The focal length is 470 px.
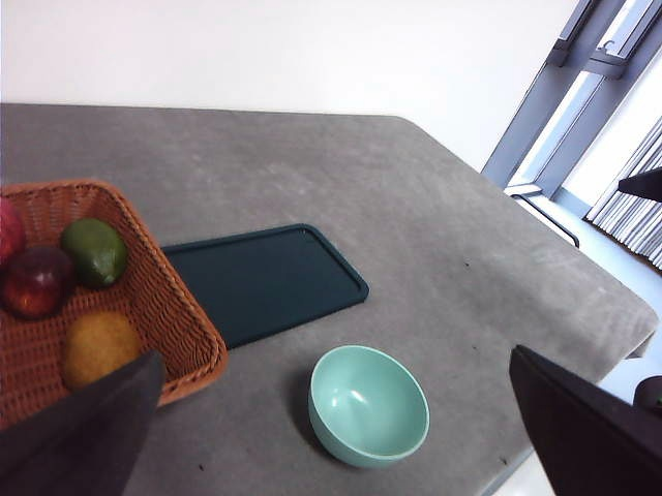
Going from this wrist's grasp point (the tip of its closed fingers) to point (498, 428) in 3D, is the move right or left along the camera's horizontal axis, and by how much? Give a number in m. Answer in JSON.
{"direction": "right", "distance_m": 0.184}

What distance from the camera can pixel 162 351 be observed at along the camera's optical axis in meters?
0.455

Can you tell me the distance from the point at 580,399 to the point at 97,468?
0.097 meters

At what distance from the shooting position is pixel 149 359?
11.6 cm

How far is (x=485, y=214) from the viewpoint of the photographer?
3.283 feet

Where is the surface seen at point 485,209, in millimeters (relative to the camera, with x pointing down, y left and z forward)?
(-85, -318, 1020)

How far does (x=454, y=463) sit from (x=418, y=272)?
0.313 metres

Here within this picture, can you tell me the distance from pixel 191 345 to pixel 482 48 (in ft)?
4.121

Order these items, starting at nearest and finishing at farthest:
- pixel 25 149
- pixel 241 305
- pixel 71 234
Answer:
pixel 71 234
pixel 241 305
pixel 25 149

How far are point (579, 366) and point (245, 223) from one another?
0.536 m

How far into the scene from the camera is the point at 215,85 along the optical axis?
2.953 ft

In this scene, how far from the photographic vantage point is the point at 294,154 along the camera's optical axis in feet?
2.963

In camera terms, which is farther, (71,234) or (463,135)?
(463,135)

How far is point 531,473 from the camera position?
0.520 metres

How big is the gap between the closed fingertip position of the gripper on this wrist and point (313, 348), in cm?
43.1

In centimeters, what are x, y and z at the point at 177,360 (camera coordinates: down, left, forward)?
(10.5, 15.2, 44.3)

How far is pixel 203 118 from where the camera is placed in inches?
34.68

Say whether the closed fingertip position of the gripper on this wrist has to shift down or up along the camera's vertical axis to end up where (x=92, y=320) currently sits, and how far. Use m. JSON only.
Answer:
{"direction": "down", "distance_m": 0.033}

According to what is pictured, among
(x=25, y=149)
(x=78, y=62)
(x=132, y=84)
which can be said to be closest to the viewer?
(x=25, y=149)

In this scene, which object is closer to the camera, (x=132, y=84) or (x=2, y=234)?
(x=2, y=234)

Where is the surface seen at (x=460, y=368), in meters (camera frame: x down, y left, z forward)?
(0.155, -0.157, 0.605)

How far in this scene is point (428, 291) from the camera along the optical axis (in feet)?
2.327

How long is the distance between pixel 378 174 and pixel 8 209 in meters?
0.665

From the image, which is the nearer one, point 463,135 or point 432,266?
point 432,266

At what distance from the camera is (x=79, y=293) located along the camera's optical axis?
0.477 m

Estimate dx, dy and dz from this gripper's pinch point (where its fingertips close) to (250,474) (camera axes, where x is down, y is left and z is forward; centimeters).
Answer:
(16.7, 7.7, 28.5)

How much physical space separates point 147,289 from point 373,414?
0.266 meters
